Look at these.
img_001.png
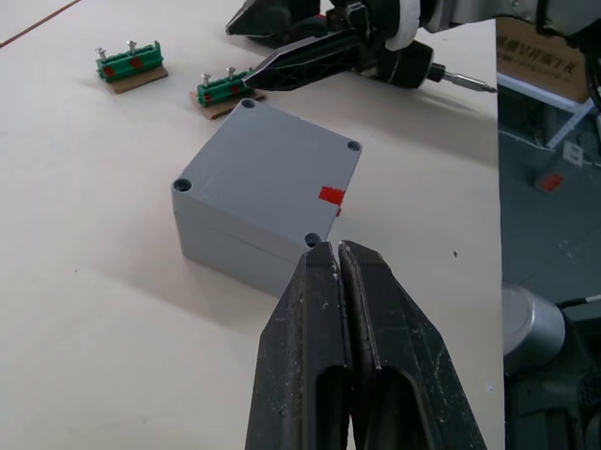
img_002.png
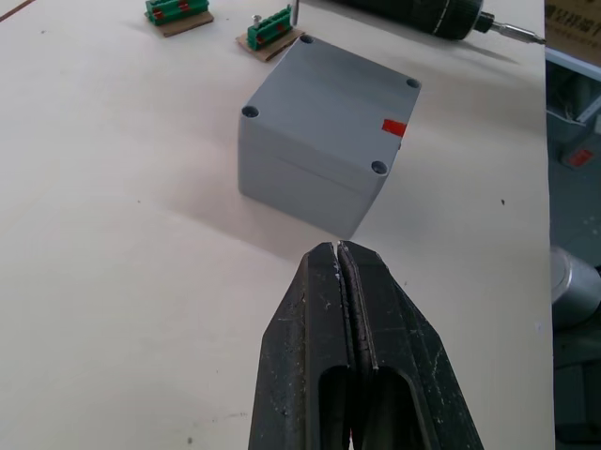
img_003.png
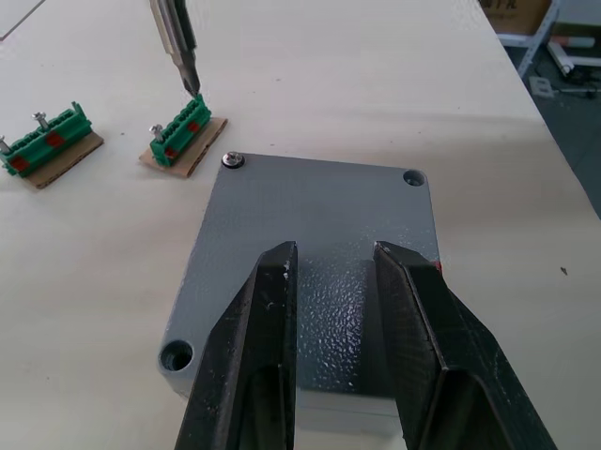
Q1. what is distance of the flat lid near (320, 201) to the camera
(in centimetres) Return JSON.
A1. {"value_cm": 11.9}

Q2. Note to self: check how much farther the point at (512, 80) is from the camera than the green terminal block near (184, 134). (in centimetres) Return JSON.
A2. {"value_cm": 7.3}

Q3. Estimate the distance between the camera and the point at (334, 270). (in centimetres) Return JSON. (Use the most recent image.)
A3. {"value_cm": 10.1}

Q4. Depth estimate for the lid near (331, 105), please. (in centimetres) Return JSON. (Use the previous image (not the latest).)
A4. {"value_cm": 17.6}

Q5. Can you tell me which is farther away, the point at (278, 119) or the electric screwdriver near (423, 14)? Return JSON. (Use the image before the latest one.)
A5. {"value": "electric screwdriver near (423, 14)"}

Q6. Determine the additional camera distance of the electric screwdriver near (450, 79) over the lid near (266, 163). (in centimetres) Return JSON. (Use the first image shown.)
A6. {"value_cm": 14.9}

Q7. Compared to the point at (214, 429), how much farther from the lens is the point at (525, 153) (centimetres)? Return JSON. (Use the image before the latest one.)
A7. {"value_cm": 12.2}

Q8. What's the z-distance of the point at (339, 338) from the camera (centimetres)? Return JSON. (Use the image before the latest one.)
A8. {"value_cm": 6.3}

